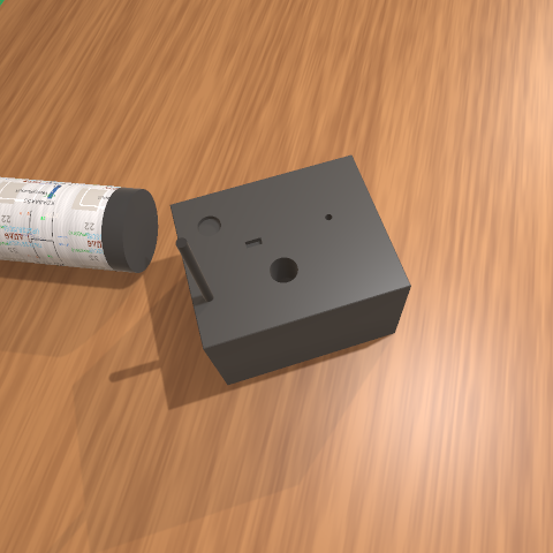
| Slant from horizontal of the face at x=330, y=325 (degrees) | 90 |
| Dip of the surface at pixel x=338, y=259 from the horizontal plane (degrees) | 0 |
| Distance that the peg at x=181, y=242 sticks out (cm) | 6 |
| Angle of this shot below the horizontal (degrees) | 63 |
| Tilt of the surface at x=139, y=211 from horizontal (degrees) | 90 |
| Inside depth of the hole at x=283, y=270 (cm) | 3 |
